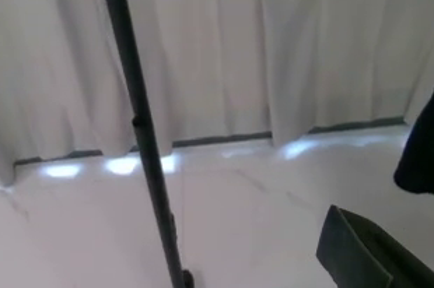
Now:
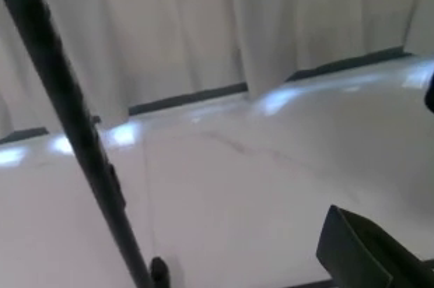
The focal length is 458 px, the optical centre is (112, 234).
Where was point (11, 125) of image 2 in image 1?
[73, 145]
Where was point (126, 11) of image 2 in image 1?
[180, 67]
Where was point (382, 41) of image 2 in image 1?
[387, 110]
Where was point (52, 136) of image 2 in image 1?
[106, 157]
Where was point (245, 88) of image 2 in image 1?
[270, 136]
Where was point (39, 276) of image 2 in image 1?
[89, 273]
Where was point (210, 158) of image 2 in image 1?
[236, 192]
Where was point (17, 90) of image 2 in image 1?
[83, 118]
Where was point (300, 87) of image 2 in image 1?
[316, 139]
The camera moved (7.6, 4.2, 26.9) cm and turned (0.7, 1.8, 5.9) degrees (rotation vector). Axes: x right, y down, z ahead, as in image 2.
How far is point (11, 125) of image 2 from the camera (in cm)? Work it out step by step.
Match in image 1: (73, 145)
Lens distortion: small
Without the rotation = (73, 145) rotated by (-0.7, -1.8, -5.9) degrees = (50, 156)
Parallax in x = 50 - 11 = 39 px
Pixels from centre = 50 - 112 = -62 px
Depth = (focal length · move right - pixels from centre · move ahead) / parallax = (458 · 7.6 - (-62) · 26.9) / 39 = (3480.8 - (-1667.8)) / 39 = 5148.6 / 39 = 132.0 cm
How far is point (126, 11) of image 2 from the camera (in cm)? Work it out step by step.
Match in image 1: (180, 67)
Lens distortion: small
Without the rotation = (180, 67) rotated by (-0.7, -1.8, -5.9) degrees = (148, 69)
Parallax in y = 69 - 11 = 58 px
Pixels from centre = 69 - 234 = -165 px
Depth = (focal length · move down - pixels from centre · move ahead) / parallax = (458 · 4.2 - (-165) · 26.9) / 58 = (1923.6 - (-4438.5)) / 58 = 6362.1 / 58 = 109.7 cm
